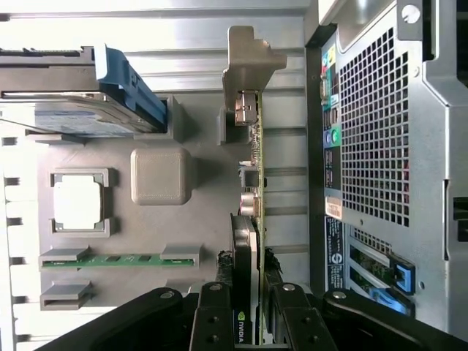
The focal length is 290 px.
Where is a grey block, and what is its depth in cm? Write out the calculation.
Position in the image: (161, 171)
Edge pixels: (131, 176), (193, 174)
Apparent size = √((193 − 131)² + (176 − 174)²) = 62 px
True size ≈ 3.2 cm
Distance = focal length × true size ÷ apparent size = 290 × 3.2 ÷ 62 = 15.0 cm
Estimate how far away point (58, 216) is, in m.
0.264
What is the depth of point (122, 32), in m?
0.283
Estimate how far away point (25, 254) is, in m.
0.289
